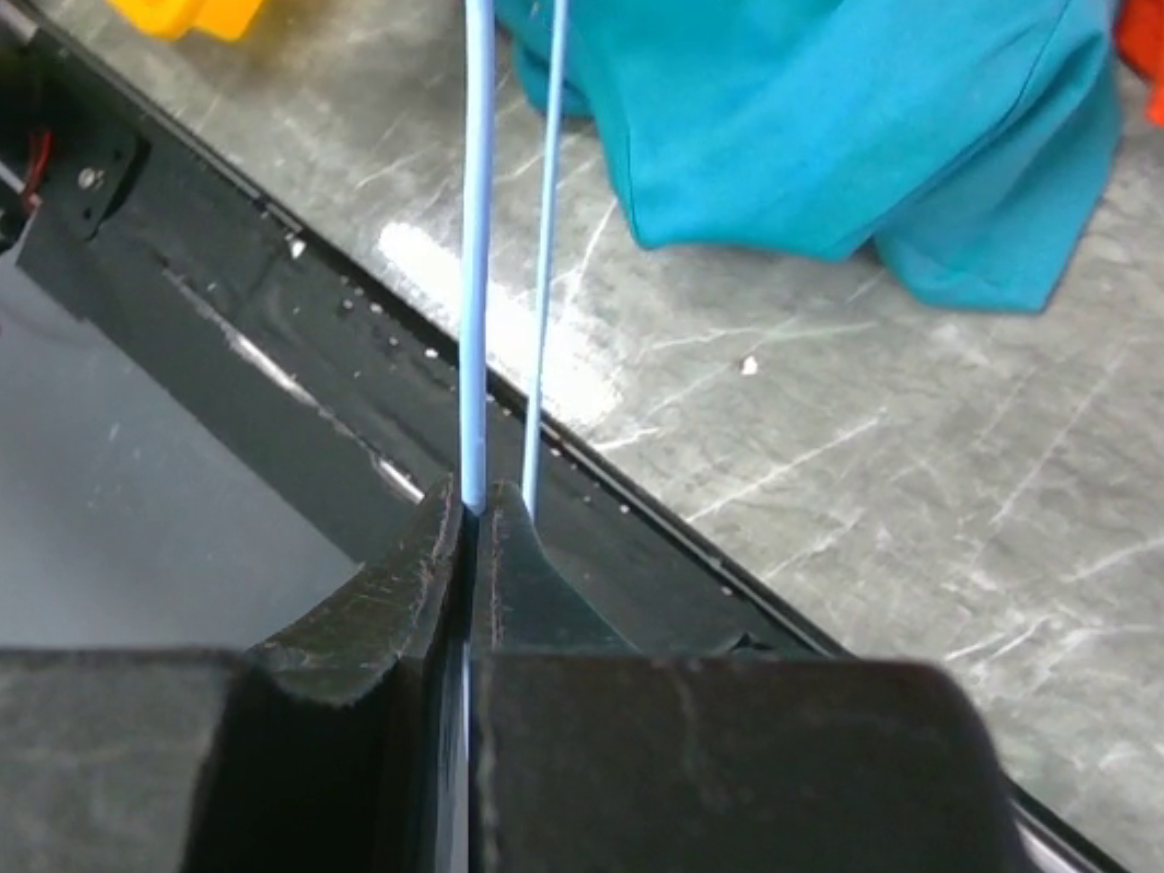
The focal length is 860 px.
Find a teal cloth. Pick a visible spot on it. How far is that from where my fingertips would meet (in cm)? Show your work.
Where the fingertips would meet: at (476, 498), depth ≈ 14.9 cm
Teal cloth: at (823, 62), depth ≈ 28.3 cm
Forward = object depth − fingertip depth = 28.3 − 14.9 = 13.4 cm
Right of the fingertips ≈ 11.0 cm
Down from the fingertips ≈ -12.7 cm
Straight-line distance = √(forward² + right² + down²) = √(13.4² + 11.0² + (-12.7)²) = 21.5 cm
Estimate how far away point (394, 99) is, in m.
0.43
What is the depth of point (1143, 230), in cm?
32.2
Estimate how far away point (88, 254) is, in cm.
50.5
